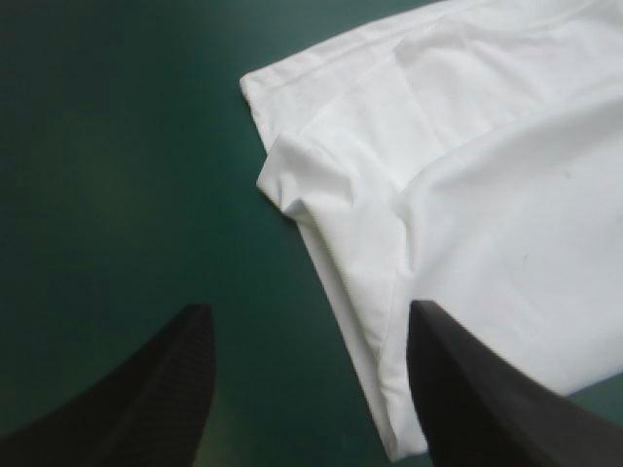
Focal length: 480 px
What's the forward offset of the white cloth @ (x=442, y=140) from the fingertips along the tool axis?
Answer:
roughly 11.2 inches
Is the white cloth left or right of the robot hand?
Answer:
right
